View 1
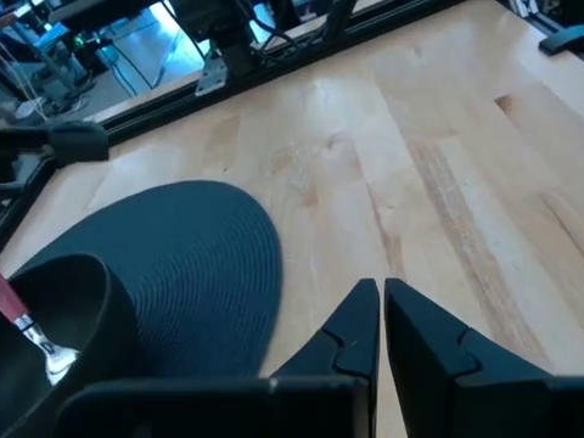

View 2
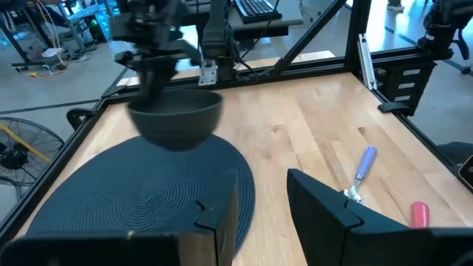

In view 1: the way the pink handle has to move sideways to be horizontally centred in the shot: right.
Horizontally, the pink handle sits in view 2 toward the right.
